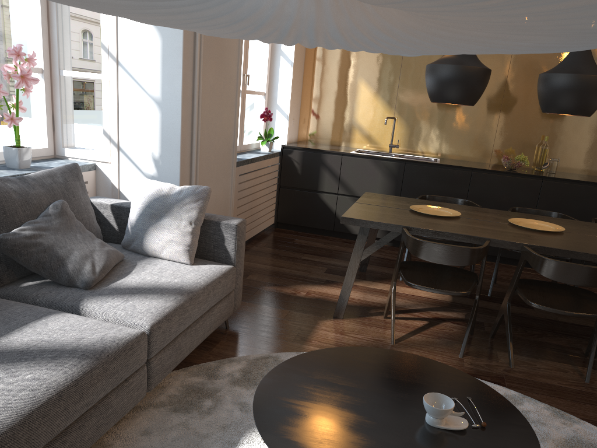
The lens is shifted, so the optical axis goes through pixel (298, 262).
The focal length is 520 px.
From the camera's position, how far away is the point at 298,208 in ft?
17.9

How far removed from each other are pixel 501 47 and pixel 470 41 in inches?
2.4

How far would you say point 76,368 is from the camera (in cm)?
175

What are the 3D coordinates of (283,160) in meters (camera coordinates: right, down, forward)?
(-0.16, -1.06, 5.35)

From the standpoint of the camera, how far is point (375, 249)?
3.28 m

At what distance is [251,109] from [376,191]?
13.4 m

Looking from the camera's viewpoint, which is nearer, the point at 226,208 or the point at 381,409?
the point at 381,409

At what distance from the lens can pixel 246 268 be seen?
4.20 metres

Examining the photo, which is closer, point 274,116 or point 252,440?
point 252,440

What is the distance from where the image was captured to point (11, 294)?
2281 millimetres

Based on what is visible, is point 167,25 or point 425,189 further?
point 425,189

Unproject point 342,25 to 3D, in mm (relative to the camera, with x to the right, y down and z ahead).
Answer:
(70, -380, 825)

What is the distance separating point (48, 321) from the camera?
6.60ft

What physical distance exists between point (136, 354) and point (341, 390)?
0.85 m

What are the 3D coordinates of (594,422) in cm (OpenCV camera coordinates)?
(143, 77, 249)

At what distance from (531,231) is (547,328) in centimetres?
74

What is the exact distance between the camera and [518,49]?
0.76m

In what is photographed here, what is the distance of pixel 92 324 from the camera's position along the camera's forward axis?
2049mm

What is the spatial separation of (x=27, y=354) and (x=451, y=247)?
82.1 inches

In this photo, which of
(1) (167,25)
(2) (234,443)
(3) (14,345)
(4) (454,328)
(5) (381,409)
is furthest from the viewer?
(4) (454,328)

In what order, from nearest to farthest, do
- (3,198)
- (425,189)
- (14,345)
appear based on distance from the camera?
1. (14,345)
2. (3,198)
3. (425,189)

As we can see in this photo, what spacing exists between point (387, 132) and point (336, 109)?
0.62 m

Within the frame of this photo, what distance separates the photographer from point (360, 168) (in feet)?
16.9
